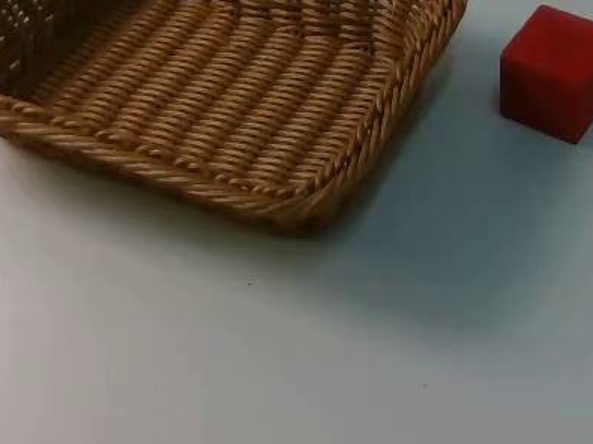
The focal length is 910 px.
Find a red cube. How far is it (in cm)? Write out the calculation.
Position in the image: (557, 72)
Edges: (537, 129), (575, 16)
Apparent size = sqrt((575 - 537)^2 + (129 - 16)^2) = 119 px
True size ≈ 6.6 cm
Depth = focal length * true size / apparent size = 910 * 6.6 / 119 = 50.5 cm
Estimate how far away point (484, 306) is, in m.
0.448
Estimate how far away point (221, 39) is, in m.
0.585
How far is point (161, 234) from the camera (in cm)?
49.1
